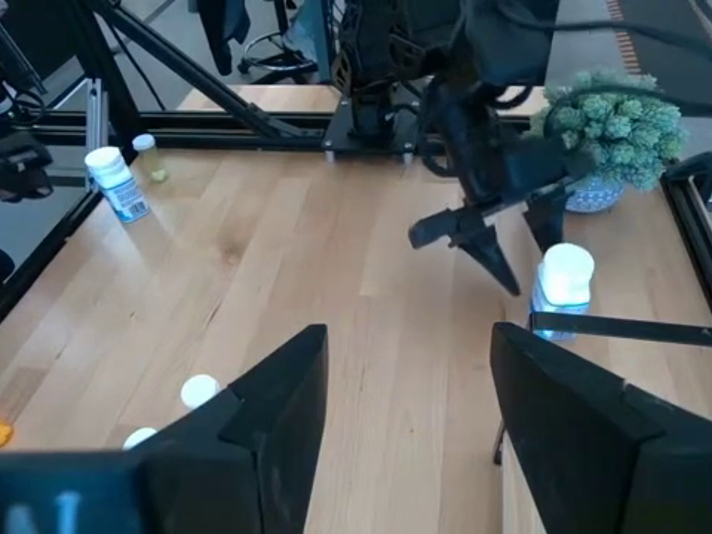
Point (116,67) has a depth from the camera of sixty-three centimetres.
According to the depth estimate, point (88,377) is forty-five centimetres from the camera.
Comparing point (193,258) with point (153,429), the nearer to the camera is point (153,429).
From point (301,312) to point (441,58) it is twenty-seven centimetres.
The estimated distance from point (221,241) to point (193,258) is four centimetres.
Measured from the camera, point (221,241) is fifty-six centimetres away.
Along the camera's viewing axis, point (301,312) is forty-eight centimetres out.
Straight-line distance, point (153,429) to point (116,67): forty-nine centimetres.
